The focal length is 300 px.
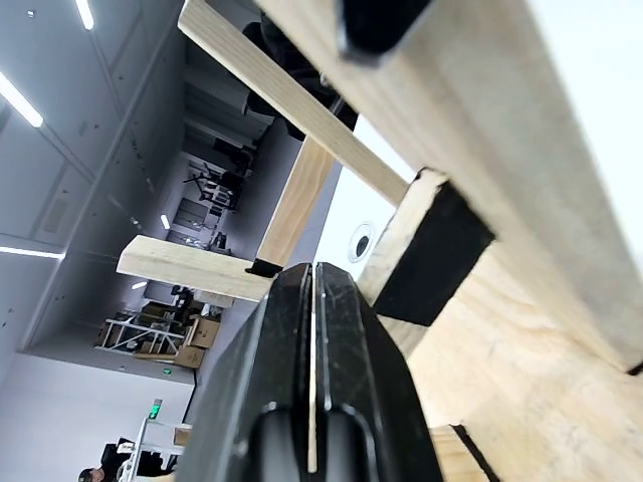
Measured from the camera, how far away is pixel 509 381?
177 millimetres

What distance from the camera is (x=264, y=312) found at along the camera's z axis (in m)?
0.07

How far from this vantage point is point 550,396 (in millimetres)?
157

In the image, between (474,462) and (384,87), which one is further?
(474,462)

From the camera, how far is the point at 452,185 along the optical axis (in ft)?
0.25

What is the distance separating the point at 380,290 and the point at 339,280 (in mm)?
13

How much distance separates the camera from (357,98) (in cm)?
7.1

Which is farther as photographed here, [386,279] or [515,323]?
[515,323]

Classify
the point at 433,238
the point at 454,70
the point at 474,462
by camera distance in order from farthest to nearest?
the point at 474,462
the point at 433,238
the point at 454,70

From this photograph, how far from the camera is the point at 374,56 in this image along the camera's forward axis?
0.172 feet

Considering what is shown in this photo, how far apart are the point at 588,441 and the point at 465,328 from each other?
0.09 metres

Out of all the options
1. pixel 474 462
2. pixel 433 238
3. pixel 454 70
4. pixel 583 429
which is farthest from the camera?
pixel 474 462

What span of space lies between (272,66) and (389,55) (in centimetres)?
13.8

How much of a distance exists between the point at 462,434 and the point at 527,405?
0.159ft

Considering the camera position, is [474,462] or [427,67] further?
[474,462]

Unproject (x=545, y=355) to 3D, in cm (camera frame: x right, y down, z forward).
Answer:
(12.1, 5.4, 16.5)

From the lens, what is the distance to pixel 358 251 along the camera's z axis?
0.39 meters

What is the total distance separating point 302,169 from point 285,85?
0.174 feet

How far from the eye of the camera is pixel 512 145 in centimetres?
6.2

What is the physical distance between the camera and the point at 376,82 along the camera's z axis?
0.06m

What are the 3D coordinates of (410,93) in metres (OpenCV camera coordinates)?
(0.018, -0.032, 0.060)

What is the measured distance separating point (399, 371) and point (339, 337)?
0.043 ft

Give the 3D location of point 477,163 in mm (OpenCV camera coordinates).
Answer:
(35, -21, 69)
